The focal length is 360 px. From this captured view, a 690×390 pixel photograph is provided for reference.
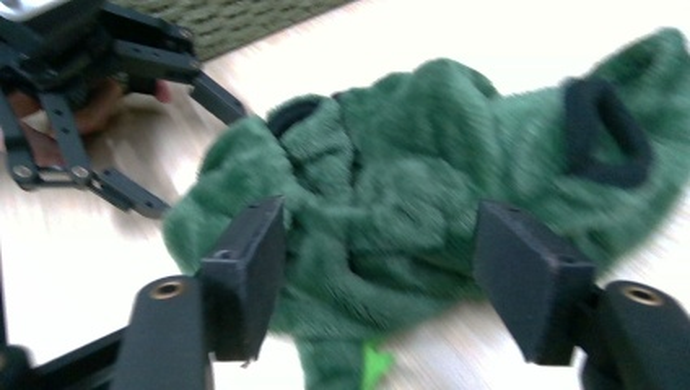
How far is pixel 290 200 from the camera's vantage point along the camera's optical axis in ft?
0.509

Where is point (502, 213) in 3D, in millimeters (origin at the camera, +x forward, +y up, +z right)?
(88, -5, 39)

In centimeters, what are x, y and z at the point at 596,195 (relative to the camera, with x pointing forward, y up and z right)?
(14.8, 0.0, 10.6)

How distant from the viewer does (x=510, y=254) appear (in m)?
0.082

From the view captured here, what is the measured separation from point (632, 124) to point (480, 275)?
0.428 ft

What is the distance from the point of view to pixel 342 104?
189mm

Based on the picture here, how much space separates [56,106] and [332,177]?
0.154 m

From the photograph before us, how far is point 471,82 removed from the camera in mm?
169

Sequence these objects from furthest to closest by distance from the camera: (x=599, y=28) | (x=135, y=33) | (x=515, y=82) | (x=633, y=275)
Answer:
(x=599, y=28) > (x=515, y=82) > (x=135, y=33) > (x=633, y=275)

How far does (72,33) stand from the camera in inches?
7.50

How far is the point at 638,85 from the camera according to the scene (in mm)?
176

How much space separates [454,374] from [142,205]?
0.593ft

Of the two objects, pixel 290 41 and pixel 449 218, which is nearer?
pixel 449 218

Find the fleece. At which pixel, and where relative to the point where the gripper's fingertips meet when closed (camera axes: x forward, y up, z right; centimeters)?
[423, 202], offset (4.1, 0.3, 2.6)

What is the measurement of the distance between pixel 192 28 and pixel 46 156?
0.526 feet

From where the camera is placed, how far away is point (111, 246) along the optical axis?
8.38 inches

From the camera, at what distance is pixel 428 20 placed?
0.314 metres

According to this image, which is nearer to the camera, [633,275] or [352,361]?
[352,361]
